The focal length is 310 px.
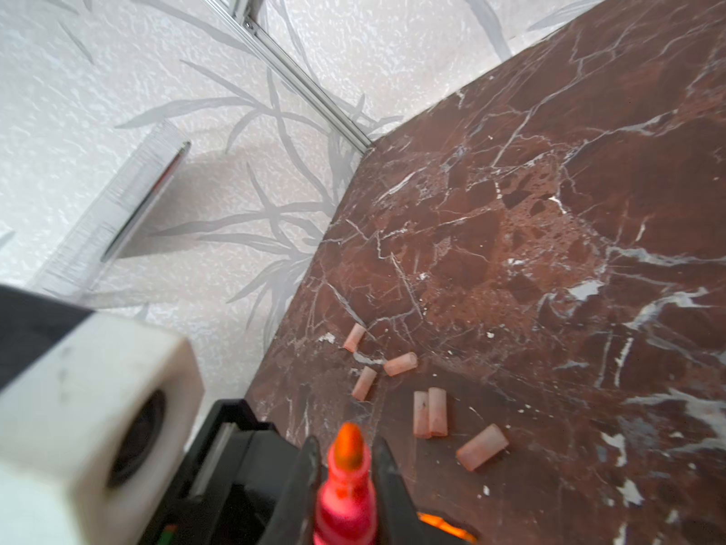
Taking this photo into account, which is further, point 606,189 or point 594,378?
point 606,189

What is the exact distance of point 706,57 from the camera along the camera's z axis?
0.892 ft

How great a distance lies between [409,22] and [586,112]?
366mm

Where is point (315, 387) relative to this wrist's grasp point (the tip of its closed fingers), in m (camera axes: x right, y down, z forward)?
(-0.064, 0.109, 0.356)

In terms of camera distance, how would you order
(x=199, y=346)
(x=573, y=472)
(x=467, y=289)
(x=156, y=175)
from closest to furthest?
(x=573, y=472), (x=467, y=289), (x=156, y=175), (x=199, y=346)

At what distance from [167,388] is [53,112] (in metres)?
0.73

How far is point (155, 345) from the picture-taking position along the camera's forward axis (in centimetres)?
5.7

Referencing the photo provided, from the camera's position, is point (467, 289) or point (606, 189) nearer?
point (606, 189)

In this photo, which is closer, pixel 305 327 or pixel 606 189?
pixel 606 189

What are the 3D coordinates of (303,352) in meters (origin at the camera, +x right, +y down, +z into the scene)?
(-0.106, 0.131, 0.527)

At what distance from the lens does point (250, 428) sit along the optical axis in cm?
13.3

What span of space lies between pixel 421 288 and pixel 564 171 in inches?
7.15

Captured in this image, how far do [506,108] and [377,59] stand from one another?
32.5cm

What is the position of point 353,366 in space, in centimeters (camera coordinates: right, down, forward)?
(-1.5, 11.8, 40.9)

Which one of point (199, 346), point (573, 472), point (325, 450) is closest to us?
point (573, 472)

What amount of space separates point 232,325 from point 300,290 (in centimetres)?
17.4

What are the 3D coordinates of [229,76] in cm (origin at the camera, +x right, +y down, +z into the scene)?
(-30.0, -40.9, 66.6)

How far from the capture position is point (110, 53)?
54.7 cm

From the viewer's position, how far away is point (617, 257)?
0.801ft

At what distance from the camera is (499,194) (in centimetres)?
36.7

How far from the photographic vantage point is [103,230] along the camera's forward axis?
46.3 cm

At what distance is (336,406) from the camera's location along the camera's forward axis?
394 mm

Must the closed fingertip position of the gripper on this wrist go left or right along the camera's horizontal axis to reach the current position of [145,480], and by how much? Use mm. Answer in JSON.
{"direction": "left", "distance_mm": 37}

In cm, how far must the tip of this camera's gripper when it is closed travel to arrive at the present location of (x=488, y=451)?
18.7

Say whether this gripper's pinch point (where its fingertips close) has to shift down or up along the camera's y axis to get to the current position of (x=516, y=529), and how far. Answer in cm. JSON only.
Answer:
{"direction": "down", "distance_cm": 10.5}

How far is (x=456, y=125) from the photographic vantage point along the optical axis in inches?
20.39

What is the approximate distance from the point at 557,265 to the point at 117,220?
0.60 metres
